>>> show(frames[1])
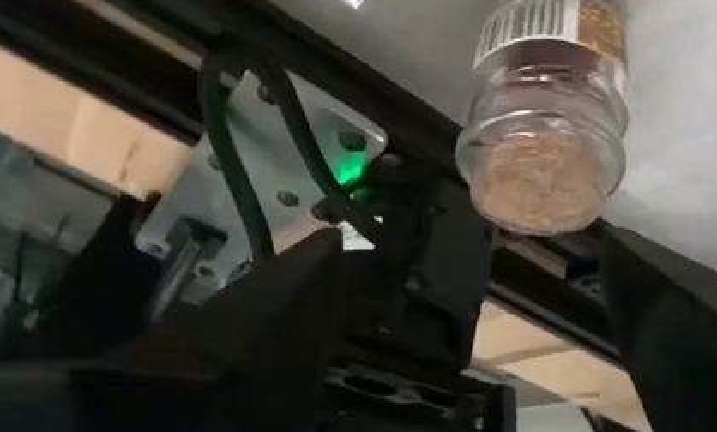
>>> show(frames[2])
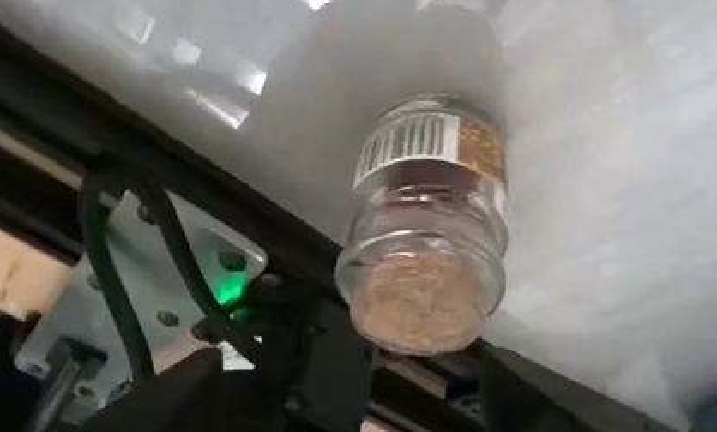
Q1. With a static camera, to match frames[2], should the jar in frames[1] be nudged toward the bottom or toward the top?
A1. toward the bottom

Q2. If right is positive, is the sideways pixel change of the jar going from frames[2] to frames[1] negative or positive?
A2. positive

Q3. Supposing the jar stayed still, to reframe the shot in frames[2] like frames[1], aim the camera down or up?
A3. down

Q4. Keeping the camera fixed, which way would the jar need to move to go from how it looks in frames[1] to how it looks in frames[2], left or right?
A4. left

